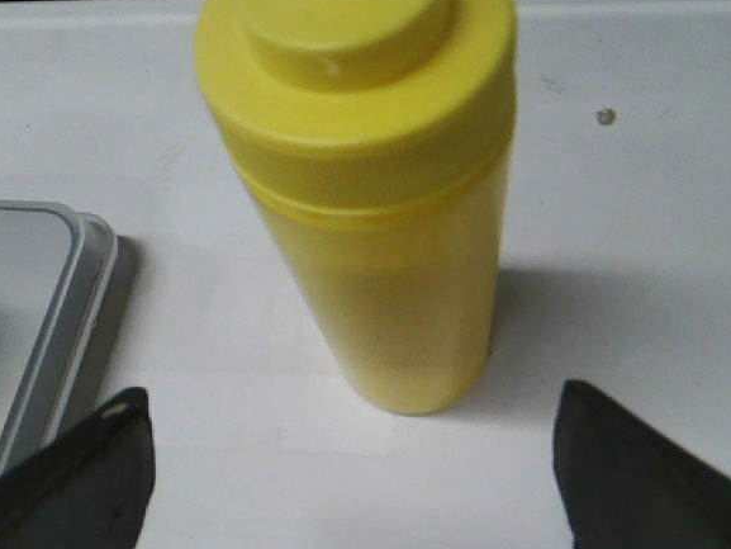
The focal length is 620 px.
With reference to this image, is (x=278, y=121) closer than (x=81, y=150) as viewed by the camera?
Yes

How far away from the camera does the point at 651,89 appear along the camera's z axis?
30.1 centimetres

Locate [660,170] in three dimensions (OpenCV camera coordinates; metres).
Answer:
(0.131, -0.046, 0.281)

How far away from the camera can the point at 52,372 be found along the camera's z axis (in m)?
0.239

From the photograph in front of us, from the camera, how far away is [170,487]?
0.241 m

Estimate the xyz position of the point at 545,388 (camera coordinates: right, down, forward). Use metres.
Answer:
(0.069, 0.044, 0.242)

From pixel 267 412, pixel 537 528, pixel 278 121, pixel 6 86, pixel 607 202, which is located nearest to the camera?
pixel 278 121

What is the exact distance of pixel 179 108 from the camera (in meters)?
0.328

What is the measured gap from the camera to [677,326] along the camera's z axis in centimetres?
24.8

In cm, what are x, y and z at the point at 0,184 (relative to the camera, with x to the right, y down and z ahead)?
(-18.7, -4.6, 31.8)

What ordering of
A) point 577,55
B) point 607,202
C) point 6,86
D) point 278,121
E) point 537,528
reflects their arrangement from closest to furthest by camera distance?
point 278,121
point 537,528
point 607,202
point 577,55
point 6,86

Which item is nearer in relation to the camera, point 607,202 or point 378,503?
point 378,503

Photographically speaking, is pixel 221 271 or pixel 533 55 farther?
pixel 533 55

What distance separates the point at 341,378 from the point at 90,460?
0.166 meters

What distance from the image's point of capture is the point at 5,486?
0.259 feet

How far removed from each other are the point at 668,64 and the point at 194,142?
0.237 meters

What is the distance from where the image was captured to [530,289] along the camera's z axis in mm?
262

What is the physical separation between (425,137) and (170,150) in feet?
0.793

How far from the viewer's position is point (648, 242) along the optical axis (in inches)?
10.47

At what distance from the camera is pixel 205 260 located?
0.285 metres

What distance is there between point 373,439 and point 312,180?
0.153 m

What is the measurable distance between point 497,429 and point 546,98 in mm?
164
